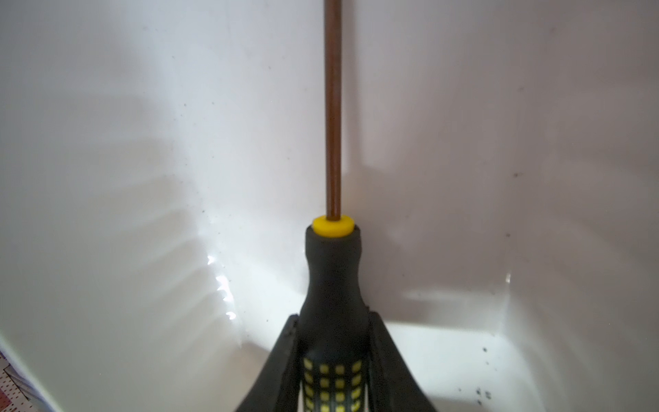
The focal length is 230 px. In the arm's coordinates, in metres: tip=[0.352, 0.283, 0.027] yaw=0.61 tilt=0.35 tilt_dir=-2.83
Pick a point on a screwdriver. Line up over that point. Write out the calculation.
Screwdriver: at (333, 278)
Spot straight below the gripper: (329, 336)
Offset right in the picture ≈ 0.002 m
Offset up in the picture ≈ 0.031 m
Picture right, in the arm's axes = (cos(yaw), sin(yaw)) = (cos(0.61), sin(0.61)) = (0.820, 0.573)
Picture up, in the arm's axes = (-sin(yaw), cos(yaw)) = (-0.573, 0.820)
Move = offset right × picture right + offset up × picture up = 0.002 × (0.820, 0.573) + 0.031 × (-0.573, 0.820) = (-0.016, 0.027) m
Goal = tip + move = (0.352, 0.283) + (-0.016, 0.027) = (0.336, 0.310) m
Distance to move = √((-0.016)² + 0.027²) = 0.031 m
Already lined up (within 0.02 m)? 0.031 ≥ 0.02, so no
